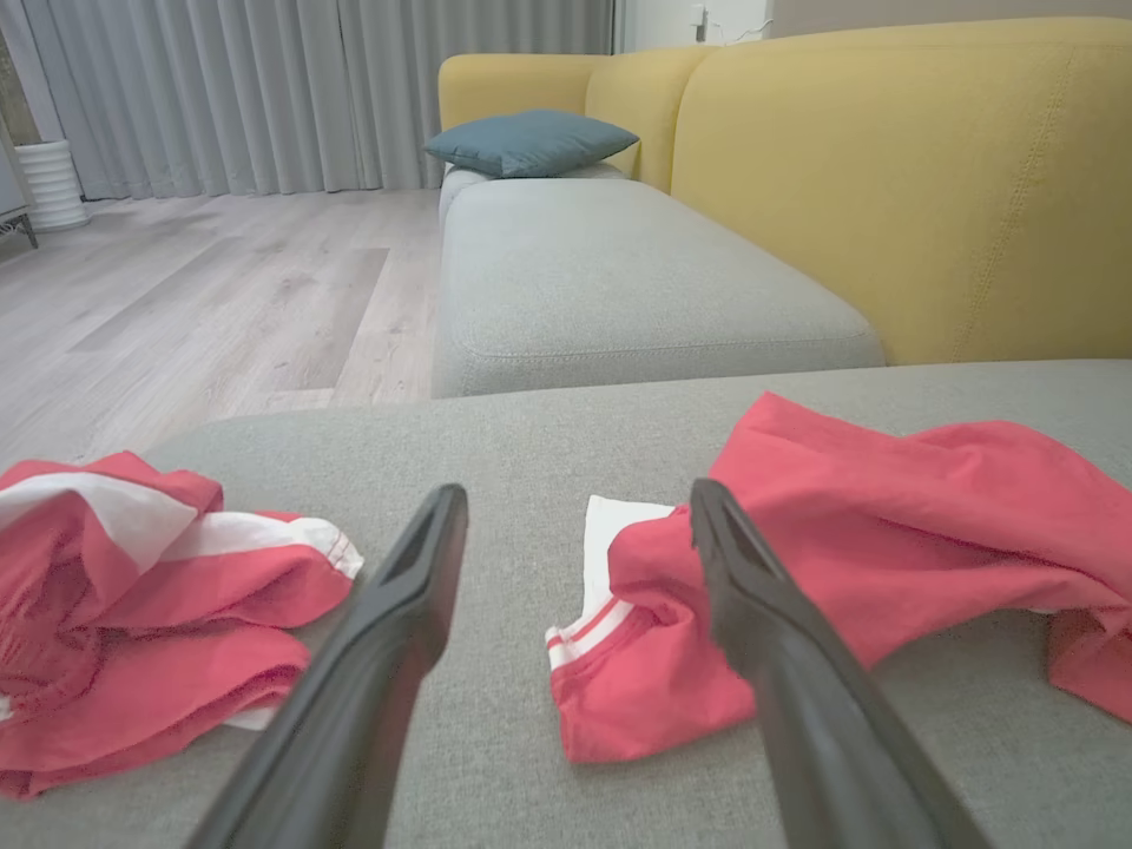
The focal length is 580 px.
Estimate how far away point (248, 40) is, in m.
2.933
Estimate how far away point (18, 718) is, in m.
0.216
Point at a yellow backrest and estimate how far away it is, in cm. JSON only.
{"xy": [976, 166], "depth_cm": 61.8}
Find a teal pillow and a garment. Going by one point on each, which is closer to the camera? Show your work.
Teal pillow: pixel (535, 143), depth ≈ 158.8 cm
Garment: pixel (939, 526), depth ≈ 22.7 cm
Compare the depths: 22.7 < 158.8
Answer: garment
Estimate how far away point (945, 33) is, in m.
0.708
